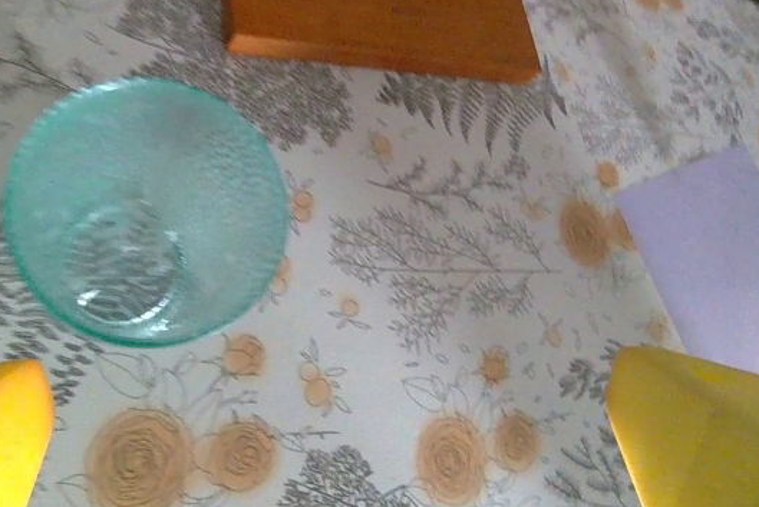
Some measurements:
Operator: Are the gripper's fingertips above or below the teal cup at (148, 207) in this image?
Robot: below
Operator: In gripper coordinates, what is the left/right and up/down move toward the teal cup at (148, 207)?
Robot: left: 74 mm, down: 44 mm
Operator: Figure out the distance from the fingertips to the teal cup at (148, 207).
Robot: 164 mm
